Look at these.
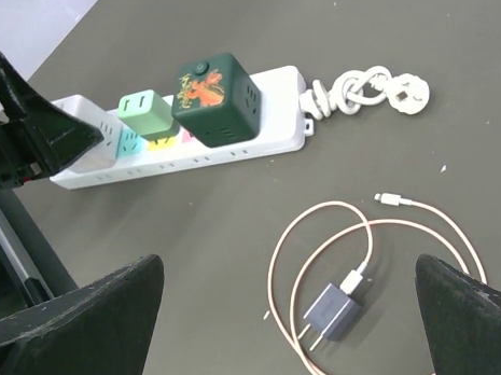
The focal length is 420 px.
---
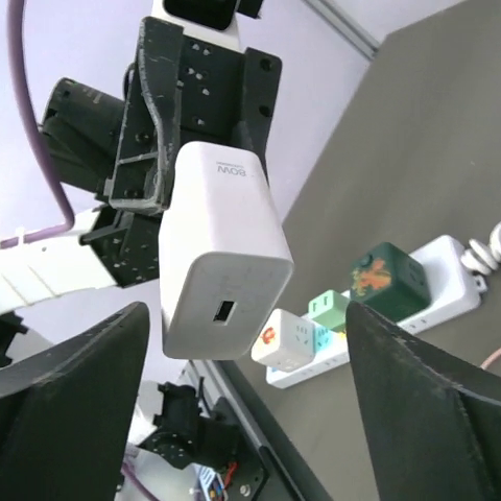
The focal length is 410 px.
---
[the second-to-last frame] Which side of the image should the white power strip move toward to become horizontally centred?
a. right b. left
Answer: a.
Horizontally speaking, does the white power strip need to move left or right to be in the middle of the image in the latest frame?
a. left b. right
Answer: a.
